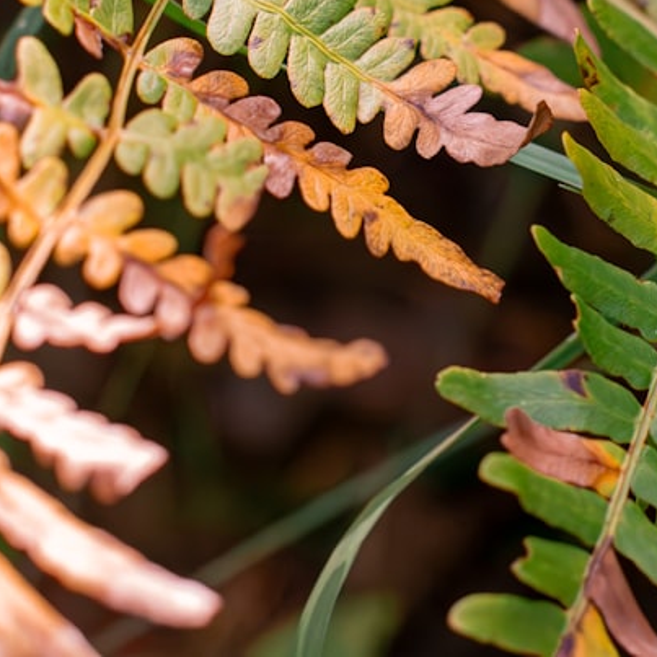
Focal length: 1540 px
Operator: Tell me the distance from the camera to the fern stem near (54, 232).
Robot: about 233 millimeters
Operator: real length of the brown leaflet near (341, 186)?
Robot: about 56 millimeters
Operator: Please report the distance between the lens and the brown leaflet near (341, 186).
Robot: about 234 millimeters
